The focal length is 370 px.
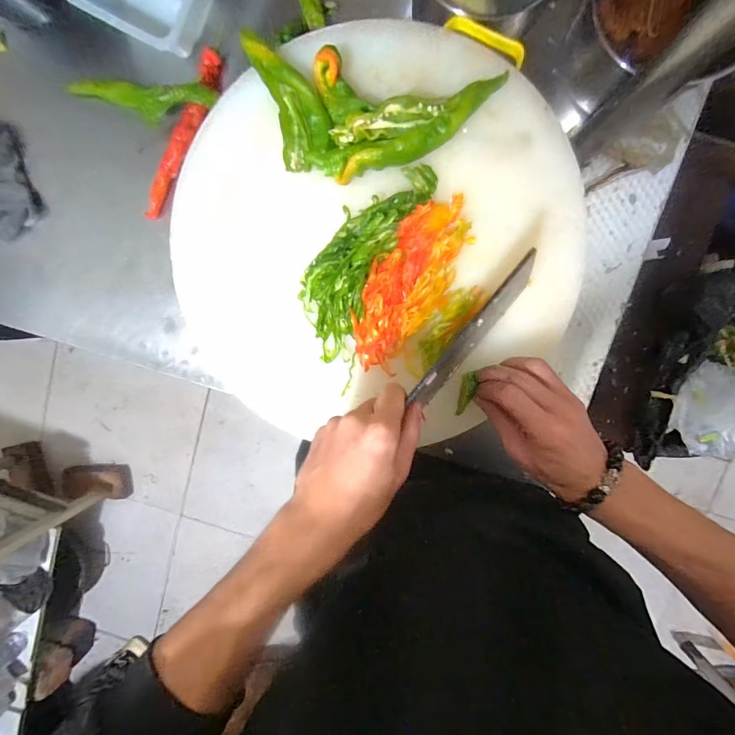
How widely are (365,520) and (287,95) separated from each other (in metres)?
0.39

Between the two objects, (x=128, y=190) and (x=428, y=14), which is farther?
(x=128, y=190)

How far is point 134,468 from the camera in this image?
1.46 meters

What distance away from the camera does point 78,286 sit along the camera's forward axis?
520mm

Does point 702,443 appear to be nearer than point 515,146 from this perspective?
No

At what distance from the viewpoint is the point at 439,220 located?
364 millimetres

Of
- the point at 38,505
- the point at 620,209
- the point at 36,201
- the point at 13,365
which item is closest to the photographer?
the point at 620,209

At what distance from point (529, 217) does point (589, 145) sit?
0.537ft

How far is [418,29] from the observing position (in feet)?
1.17

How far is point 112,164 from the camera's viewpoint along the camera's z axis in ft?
1.63

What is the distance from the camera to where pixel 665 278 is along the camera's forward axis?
0.61 metres

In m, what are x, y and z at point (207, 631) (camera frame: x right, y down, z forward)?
(-0.104, 0.172, 0.241)

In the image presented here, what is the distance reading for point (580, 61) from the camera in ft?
1.42

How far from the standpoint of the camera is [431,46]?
354 mm

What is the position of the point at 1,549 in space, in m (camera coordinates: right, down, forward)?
(-1.007, 0.502, 1.022)

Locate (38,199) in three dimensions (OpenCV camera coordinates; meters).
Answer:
(-0.452, -0.231, 0.510)

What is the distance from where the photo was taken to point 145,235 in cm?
49.3

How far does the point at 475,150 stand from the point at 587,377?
0.32 metres

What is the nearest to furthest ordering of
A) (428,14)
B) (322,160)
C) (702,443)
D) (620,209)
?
(322,160), (428,14), (620,209), (702,443)

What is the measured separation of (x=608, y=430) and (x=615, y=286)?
0.32 m

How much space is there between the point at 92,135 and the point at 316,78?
356 millimetres

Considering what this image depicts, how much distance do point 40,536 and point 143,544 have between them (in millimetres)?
462

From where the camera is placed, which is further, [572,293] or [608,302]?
[608,302]
